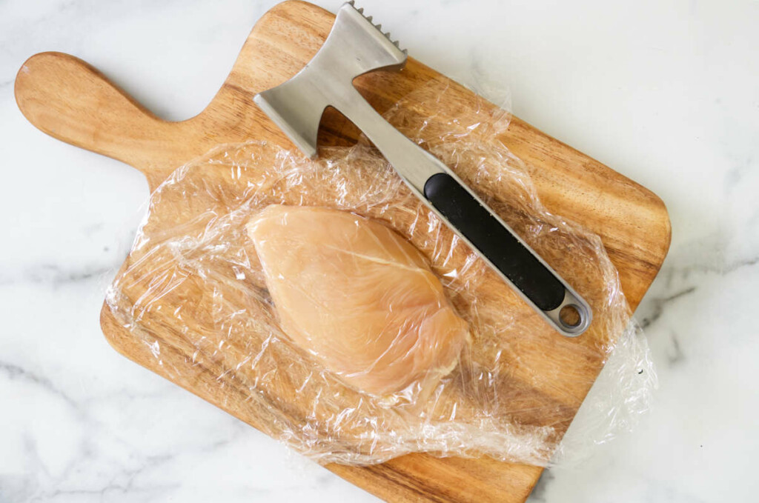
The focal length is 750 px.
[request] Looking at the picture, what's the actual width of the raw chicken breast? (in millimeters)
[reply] approximately 98 mm
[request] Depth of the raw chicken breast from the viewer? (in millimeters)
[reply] approximately 498 mm
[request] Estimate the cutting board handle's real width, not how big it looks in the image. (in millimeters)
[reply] approximately 52 mm
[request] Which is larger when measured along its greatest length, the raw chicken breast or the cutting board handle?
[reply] the raw chicken breast
